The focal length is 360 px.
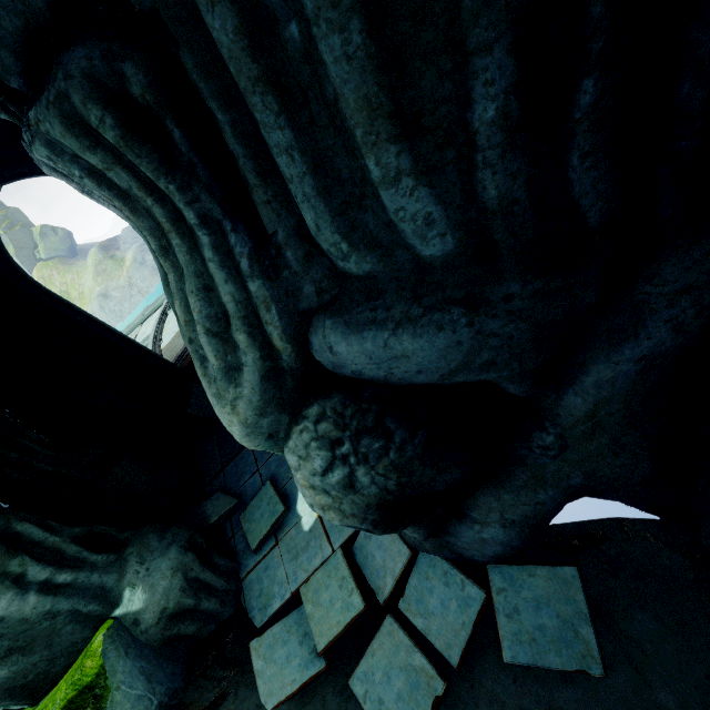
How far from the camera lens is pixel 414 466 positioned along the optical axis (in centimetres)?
248

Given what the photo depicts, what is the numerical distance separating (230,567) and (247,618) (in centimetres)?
76

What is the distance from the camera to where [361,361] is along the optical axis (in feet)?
7.34

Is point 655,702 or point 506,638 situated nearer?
point 655,702

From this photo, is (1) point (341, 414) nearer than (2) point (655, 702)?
Yes

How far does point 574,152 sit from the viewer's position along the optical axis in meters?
1.46

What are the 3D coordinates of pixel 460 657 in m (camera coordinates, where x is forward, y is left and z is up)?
(3.38, -1.01, -2.88)

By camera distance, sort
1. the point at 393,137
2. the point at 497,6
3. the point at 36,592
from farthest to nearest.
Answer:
1. the point at 36,592
2. the point at 393,137
3. the point at 497,6

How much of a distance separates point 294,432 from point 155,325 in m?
12.7

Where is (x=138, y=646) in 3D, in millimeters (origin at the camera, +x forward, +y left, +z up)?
(4113, 2513, -3374)

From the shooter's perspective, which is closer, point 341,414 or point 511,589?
point 341,414

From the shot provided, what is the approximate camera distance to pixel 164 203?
2152 mm

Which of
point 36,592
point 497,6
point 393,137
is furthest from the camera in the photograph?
point 36,592

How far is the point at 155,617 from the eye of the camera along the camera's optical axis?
4.29 m

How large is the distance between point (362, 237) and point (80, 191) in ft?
6.45

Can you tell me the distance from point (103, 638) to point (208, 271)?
4.44 m

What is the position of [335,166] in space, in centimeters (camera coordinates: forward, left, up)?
(170, 9, 90)

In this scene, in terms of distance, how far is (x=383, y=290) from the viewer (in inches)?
82.2

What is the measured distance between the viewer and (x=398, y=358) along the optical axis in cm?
212

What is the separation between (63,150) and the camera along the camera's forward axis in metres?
1.98

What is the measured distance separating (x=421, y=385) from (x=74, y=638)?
5.26 metres

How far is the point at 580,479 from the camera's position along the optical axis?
2.69m

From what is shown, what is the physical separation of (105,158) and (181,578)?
4.91m
